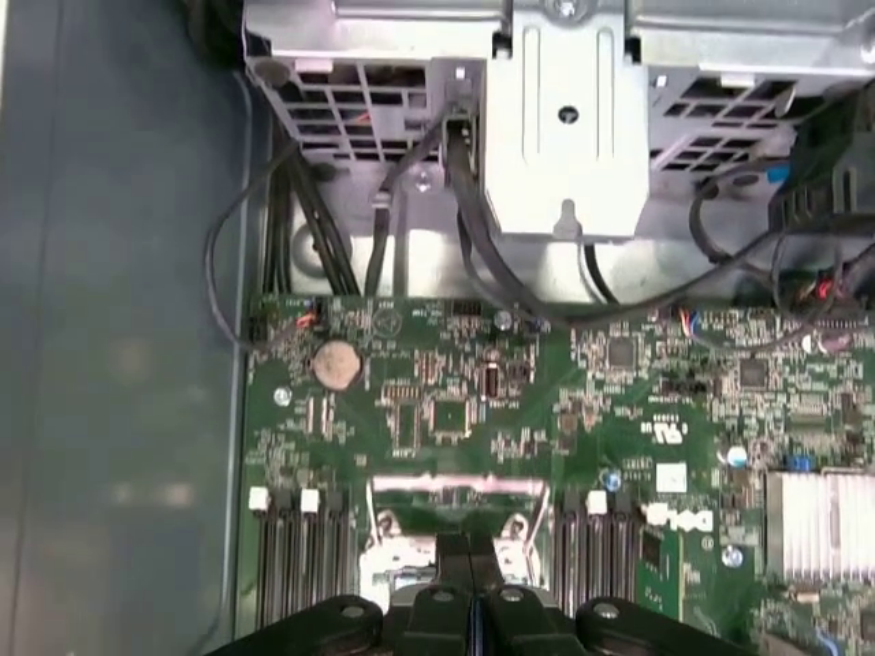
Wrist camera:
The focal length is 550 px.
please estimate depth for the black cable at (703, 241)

8.9 in

